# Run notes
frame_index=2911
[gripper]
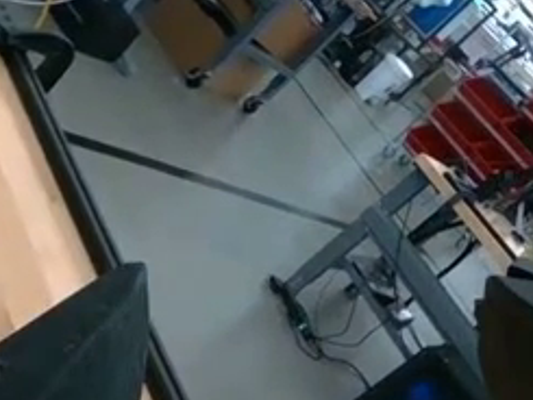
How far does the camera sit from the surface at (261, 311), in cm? Approximately 277 centimetres.
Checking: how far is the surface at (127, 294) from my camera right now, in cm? I'd estimate 9 centimetres.
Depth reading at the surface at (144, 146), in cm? Estimated at 297 centimetres.
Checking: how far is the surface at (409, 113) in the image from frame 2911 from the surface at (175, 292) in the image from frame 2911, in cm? Roughly 268 centimetres.
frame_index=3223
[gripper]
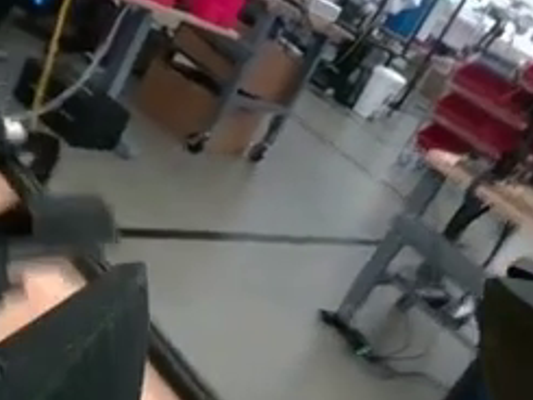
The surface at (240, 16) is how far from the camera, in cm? Somewhere near 362 centimetres.
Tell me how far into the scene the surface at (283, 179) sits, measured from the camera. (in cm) The depth is 445 centimetres.
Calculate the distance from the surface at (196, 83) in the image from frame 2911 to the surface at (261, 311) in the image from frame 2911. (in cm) Roughly 155 centimetres.
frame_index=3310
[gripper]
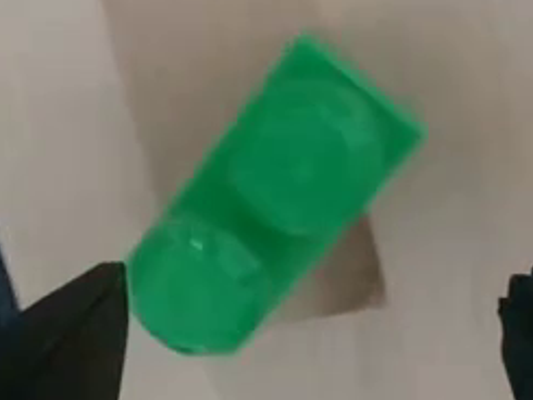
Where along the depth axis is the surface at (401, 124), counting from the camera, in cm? About 13 centimetres.
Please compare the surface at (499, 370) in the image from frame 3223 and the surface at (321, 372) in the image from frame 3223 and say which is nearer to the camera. The surface at (499, 370) in the image from frame 3223 is closer to the camera.
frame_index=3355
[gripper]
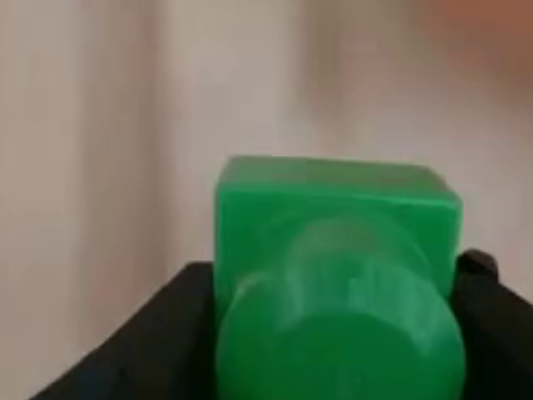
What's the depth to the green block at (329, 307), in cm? I'd say 7 centimetres.
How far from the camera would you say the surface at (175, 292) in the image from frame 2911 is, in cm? Looks like 240 centimetres.
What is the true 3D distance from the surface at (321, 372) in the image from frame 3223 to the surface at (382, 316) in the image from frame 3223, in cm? About 68 centimetres apart.
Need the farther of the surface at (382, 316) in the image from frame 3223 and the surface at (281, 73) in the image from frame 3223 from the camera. The surface at (281, 73) in the image from frame 3223 is more distant.
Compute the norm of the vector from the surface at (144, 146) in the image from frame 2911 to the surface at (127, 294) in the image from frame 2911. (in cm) I get 293 centimetres.
